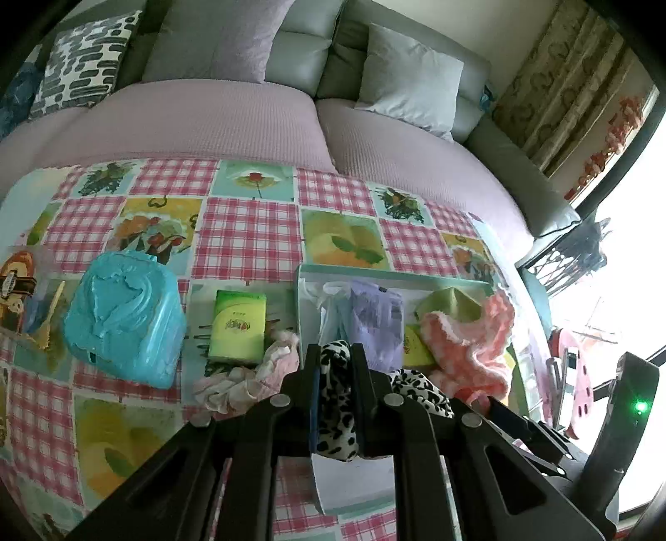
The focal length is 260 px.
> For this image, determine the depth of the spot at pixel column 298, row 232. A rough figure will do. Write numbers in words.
Thirty-one centimetres.
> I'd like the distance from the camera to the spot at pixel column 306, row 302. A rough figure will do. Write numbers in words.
Twenty-four centimetres.
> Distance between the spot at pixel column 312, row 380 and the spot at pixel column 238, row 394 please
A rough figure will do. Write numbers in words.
Ten centimetres.
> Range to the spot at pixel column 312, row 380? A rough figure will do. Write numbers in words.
Nine centimetres.
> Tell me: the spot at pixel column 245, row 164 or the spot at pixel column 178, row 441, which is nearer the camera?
The spot at pixel column 178, row 441.
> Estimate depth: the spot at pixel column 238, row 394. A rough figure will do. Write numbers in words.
Sixteen centimetres.
